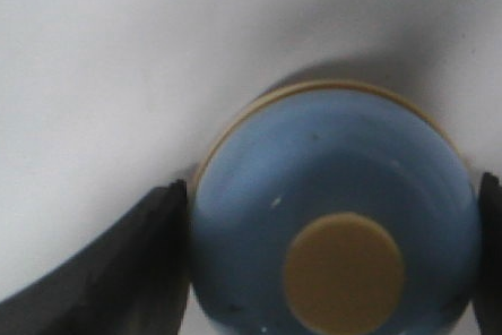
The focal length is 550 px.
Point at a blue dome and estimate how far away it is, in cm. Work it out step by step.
Position in the image: (320, 149)
Endpoints: (191, 235), (479, 235)
Size in pixels = 479 - 191 = 288 px
Actual size ≈ 5.4 cm
Depth = focal length × actual size / size in pixels = 550 × 5.4 / 288 = 10.3 cm
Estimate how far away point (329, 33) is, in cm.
13.5
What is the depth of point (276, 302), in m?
0.097
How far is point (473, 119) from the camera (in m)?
0.136
